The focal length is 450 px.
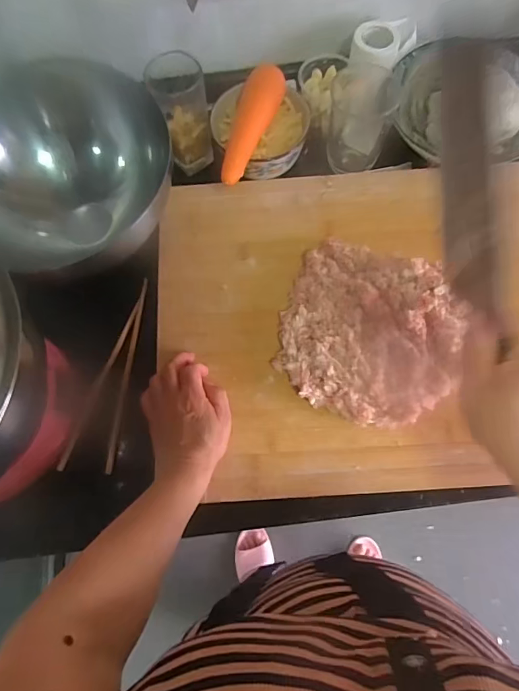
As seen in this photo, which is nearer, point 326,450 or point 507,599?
point 326,450

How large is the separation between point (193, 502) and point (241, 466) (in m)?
0.071

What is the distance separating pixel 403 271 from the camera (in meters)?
0.500

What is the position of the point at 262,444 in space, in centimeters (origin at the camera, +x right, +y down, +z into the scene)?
(0.3, 10.8, 48.6)

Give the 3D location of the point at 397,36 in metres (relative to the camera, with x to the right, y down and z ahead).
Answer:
(0.168, -0.376, 0.545)

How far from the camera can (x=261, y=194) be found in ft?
1.899

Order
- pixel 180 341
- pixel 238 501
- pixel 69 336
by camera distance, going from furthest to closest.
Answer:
1. pixel 69 336
2. pixel 180 341
3. pixel 238 501

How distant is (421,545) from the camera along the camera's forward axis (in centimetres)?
111.8

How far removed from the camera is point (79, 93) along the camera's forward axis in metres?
0.487

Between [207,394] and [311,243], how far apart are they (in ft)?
0.764

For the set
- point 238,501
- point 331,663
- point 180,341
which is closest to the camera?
point 331,663

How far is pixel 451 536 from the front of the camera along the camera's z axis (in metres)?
1.153

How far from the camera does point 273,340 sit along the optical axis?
20.52 inches

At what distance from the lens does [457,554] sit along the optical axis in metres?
1.149

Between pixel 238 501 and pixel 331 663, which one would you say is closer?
pixel 331 663

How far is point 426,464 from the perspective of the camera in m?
0.475

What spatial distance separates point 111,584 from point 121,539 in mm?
35

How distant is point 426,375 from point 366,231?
0.196 metres

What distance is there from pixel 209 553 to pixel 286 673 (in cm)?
95.3

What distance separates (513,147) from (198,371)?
0.473 m

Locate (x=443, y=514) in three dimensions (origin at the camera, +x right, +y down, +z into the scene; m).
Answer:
(0.478, 0.439, 1.167)

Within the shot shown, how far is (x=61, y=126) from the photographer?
50.7cm
